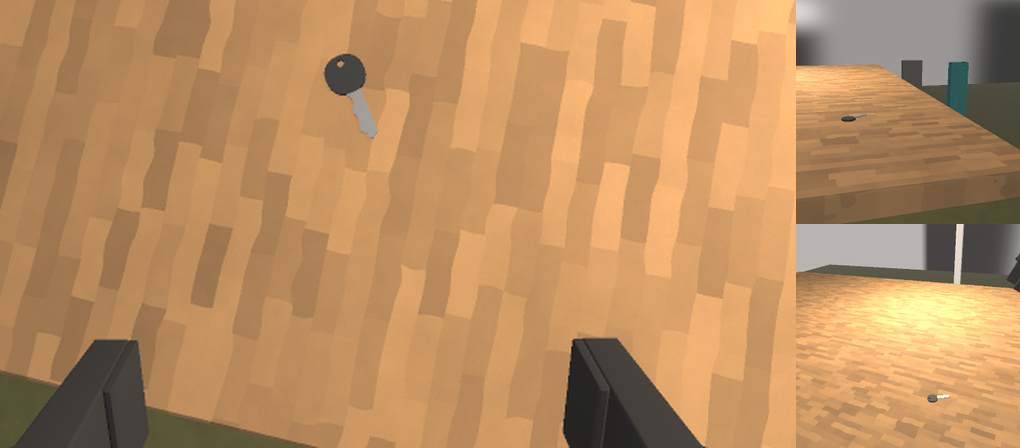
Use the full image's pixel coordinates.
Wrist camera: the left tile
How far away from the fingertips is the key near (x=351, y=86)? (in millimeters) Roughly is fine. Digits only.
265

